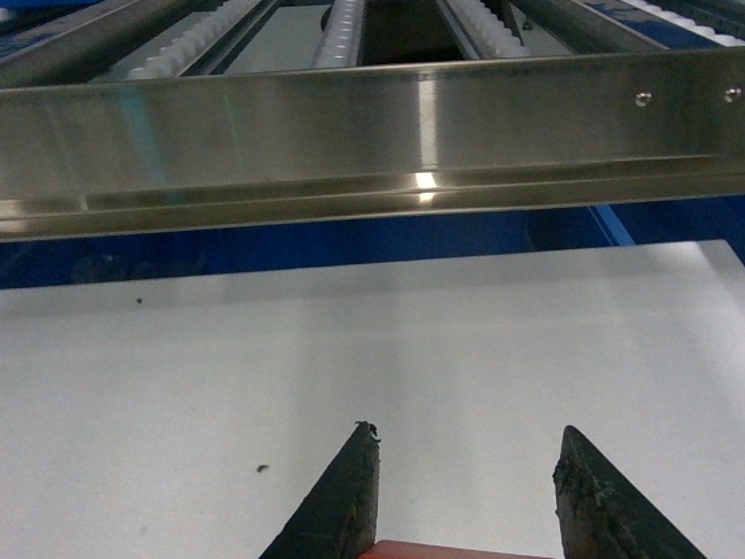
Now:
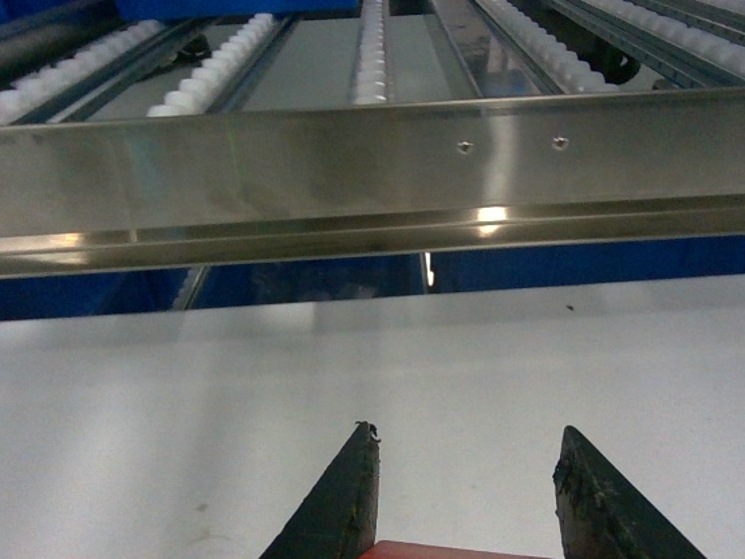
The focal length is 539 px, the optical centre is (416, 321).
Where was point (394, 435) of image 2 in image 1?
[238, 426]
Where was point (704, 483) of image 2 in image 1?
[534, 474]
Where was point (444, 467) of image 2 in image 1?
[279, 458]
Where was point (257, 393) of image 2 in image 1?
[113, 385]
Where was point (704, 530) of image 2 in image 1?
[523, 521]
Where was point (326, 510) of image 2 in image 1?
on the gripper
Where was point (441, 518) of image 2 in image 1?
[265, 508]
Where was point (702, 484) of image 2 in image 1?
[532, 476]
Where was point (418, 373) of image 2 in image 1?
[275, 365]
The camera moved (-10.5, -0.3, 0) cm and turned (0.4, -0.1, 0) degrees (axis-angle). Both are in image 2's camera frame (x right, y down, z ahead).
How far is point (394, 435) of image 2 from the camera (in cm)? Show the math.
In image 1: (238, 426)
Lens distortion: small
Corrected for the turn = (238, 426) rotated by (-0.4, 0.1, 0) degrees = (239, 430)
Shift in x = 239 - 394 = -155 px
Pixels from centre = 239 - 416 = -177 px
Depth = (focal length * move right - pixels from centre * move ahead) / shift = (539 * (-10.5) - (-177) * 0) / (-155) = (-5659.5 - 0) / (-155) = -5659.5 / (-155) = 36.5 cm
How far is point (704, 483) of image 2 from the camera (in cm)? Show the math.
In image 1: (534, 474)
Lens distortion: small
Corrected for the turn = (534, 474) rotated by (-0.4, 0.1, 0) degrees = (535, 478)
Shift in x = 535 - 704 = -169 px
Pixels from centre = 535 - 416 = 119 px
Depth = (focal length * move right - pixels from centre * move ahead) / shift = (539 * (-10.5) - 119 * 0) / (-169) = (-5659.5 - 0) / (-169) = -5659.5 / (-169) = 33.5 cm
